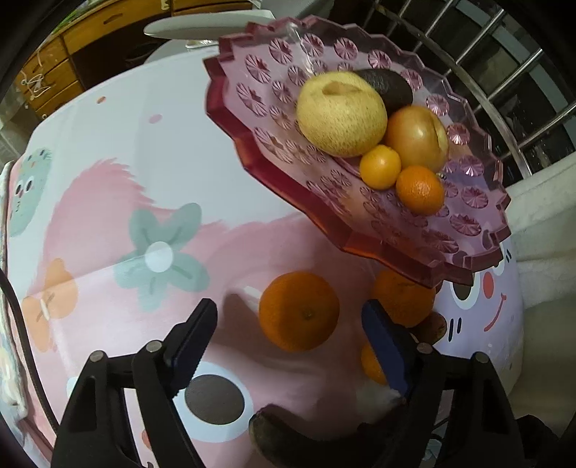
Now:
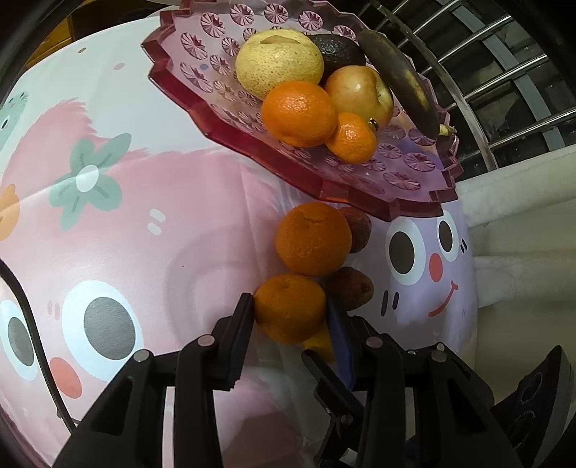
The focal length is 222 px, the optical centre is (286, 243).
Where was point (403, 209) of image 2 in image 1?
[474, 264]
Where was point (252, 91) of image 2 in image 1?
[322, 148]
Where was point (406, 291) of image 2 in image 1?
[466, 314]
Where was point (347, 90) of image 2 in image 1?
[413, 140]
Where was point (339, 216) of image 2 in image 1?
hidden
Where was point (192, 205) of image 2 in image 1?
hidden
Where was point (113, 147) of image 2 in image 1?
[182, 220]
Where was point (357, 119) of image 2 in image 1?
[428, 174]
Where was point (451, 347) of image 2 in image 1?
[502, 353]
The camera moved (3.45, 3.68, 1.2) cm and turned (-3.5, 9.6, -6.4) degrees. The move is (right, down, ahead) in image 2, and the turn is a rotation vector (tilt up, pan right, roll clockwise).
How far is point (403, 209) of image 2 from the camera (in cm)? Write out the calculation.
Same point in image 1: (474, 264)
Lens distortion: too large to triangulate
Estimated depth ~ 10.4 cm
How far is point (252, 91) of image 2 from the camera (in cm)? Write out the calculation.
Same point in image 1: (322, 148)
Lens distortion: too large to triangulate
Estimated depth ~ 13.5 cm
